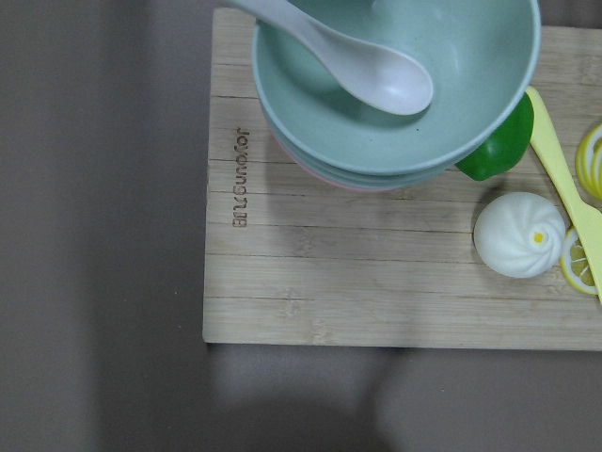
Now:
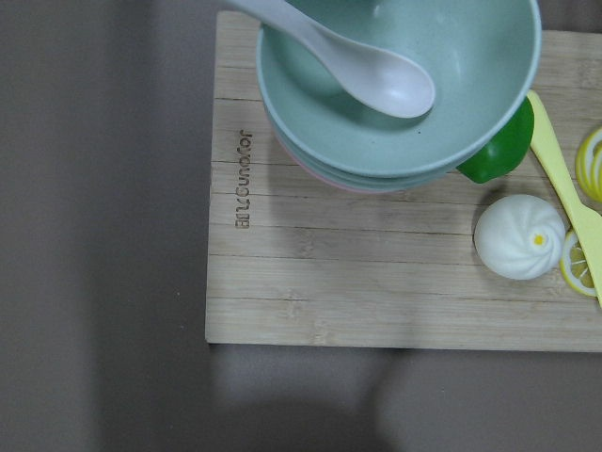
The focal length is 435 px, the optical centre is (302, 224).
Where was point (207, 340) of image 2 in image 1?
[205, 340]
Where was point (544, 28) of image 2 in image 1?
[544, 24]
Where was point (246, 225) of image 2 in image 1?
[244, 224]
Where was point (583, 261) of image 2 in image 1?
[584, 259]
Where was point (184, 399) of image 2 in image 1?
[182, 399]
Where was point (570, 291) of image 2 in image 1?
[570, 289]
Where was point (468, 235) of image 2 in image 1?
[468, 233]
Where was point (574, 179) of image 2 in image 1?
[574, 176]
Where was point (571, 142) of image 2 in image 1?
[571, 139]
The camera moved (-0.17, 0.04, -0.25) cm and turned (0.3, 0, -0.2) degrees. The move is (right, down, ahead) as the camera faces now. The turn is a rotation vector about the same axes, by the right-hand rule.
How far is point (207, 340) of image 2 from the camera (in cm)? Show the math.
In image 1: (205, 340)
Lens distortion: small
Without the rotation = (205, 340) rotated by (-0.3, 0, 0.2) degrees = (204, 342)
Disparity in x = 204 - 207 = -3 px, too small to triangulate
Depth ~ 31.9 cm
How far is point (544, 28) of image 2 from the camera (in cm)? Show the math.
In image 1: (544, 24)
Lens distortion: small
Without the rotation = (544, 24) rotated by (-0.3, 0, 0.2) degrees = (544, 28)
Disparity in x = 544 - 544 = 0 px, too small to triangulate
Depth ~ 33.5 cm
